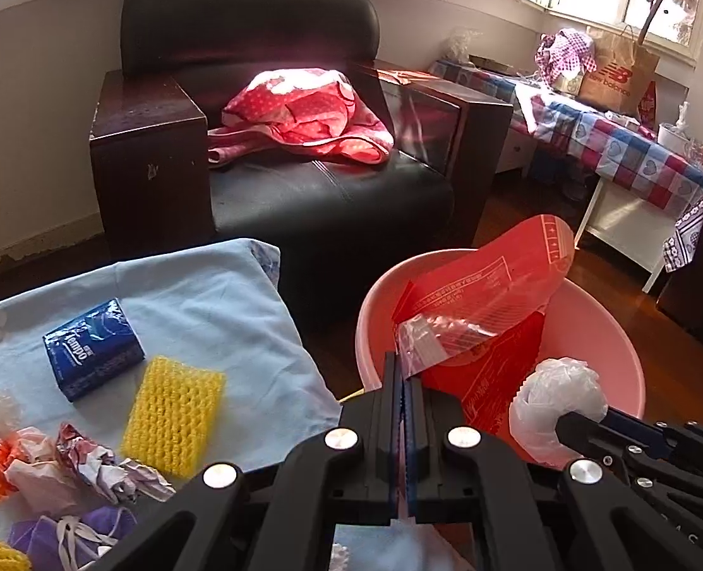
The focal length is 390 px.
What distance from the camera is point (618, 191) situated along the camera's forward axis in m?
1.174

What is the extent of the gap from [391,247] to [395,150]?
300 mm

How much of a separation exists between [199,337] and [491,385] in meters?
0.223

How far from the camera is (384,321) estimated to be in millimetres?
293

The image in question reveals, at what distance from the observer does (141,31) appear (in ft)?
2.388

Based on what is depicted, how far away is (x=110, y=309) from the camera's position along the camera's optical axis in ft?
0.856

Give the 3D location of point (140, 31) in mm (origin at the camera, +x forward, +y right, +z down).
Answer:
(725, -563, -621)

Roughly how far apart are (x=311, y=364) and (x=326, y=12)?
111.3 cm

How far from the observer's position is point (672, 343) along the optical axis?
0.986 metres

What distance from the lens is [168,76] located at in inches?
29.66

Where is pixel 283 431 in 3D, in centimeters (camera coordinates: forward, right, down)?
(23.6, -4.5, 9.3)

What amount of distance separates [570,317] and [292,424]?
0.261 m

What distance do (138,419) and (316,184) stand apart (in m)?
0.626

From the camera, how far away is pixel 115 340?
24.2 cm

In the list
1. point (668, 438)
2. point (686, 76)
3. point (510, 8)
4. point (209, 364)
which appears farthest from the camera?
point (510, 8)

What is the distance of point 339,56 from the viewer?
105.1cm

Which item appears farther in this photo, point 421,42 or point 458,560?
point 421,42

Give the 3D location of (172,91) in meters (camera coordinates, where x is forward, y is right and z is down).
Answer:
(0.633, -0.361, -0.366)

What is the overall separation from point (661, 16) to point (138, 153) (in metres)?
2.261

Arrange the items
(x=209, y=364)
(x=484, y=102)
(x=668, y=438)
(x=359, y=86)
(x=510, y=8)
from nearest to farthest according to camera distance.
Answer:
(x=668, y=438), (x=209, y=364), (x=484, y=102), (x=359, y=86), (x=510, y=8)

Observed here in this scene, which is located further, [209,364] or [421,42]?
[421,42]

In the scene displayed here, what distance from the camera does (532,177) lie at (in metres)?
1.888

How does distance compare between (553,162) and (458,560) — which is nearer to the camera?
(458,560)
